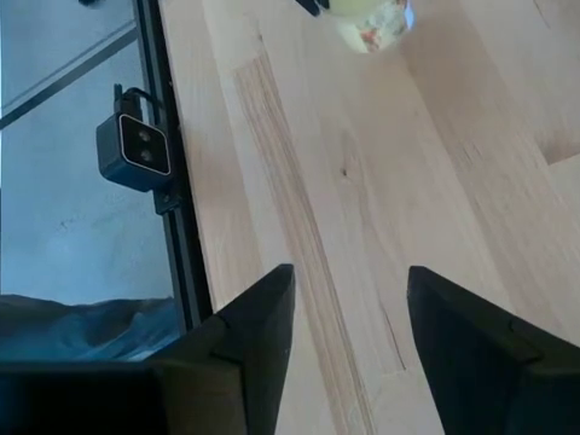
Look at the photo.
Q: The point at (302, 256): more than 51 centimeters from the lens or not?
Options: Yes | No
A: No
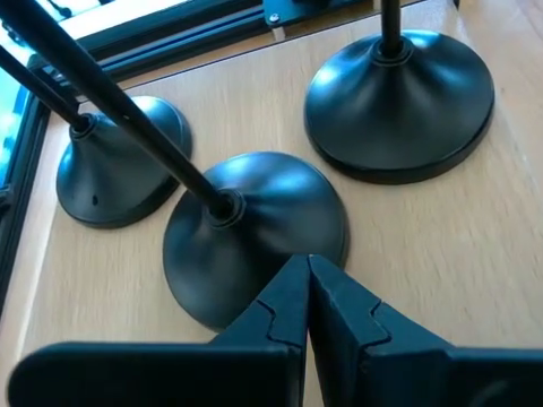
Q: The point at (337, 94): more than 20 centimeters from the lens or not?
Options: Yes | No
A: No
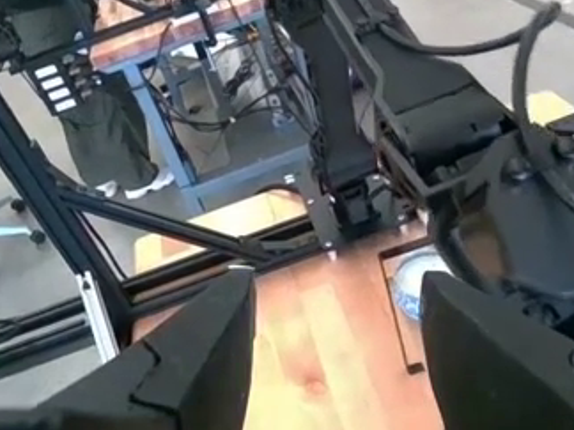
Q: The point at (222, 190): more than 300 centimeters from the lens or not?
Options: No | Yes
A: No
